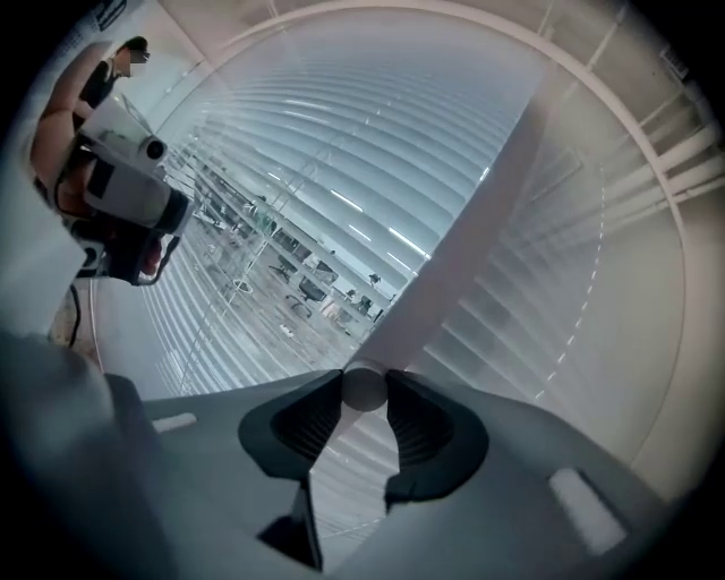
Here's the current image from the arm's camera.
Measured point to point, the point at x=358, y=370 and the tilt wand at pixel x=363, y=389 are 0.5 inches apart.
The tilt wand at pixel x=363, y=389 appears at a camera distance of 3.7 inches.
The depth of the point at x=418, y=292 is 4.3 inches.
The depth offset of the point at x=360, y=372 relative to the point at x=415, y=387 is 0.9 inches.
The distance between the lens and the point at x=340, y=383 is 3.7 inches.
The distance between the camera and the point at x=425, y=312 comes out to 4.3 inches.
